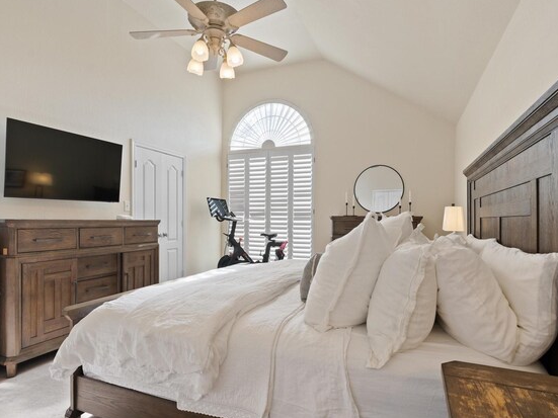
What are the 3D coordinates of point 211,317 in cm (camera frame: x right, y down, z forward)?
(-29, 46, 142)

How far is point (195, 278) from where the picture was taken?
7.78 ft

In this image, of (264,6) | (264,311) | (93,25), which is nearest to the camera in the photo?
(264,311)

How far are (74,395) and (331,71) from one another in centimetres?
503

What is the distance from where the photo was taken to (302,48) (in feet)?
16.2

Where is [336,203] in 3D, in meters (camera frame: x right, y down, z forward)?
(0.87, -0.07, 5.15)

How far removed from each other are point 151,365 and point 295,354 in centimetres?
63

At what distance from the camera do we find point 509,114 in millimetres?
2163

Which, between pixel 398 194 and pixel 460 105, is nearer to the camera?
pixel 460 105

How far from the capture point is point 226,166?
5.87m

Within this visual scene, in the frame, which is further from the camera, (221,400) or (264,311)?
(264,311)

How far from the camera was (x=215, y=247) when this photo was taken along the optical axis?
18.7 feet

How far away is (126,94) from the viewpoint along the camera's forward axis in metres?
4.01

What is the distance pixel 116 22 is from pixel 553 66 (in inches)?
163

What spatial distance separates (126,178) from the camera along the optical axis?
3994mm

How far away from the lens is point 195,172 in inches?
207

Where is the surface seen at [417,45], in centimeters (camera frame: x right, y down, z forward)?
(122, -144, 304)

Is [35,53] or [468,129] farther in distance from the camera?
[468,129]

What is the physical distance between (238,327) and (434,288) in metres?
0.82

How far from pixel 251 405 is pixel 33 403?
5.46 feet

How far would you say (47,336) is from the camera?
262 cm

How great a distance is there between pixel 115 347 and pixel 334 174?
13.8 feet

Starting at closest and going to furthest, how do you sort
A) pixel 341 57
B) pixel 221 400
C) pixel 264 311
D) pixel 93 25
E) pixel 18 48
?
1. pixel 221 400
2. pixel 264 311
3. pixel 18 48
4. pixel 93 25
5. pixel 341 57
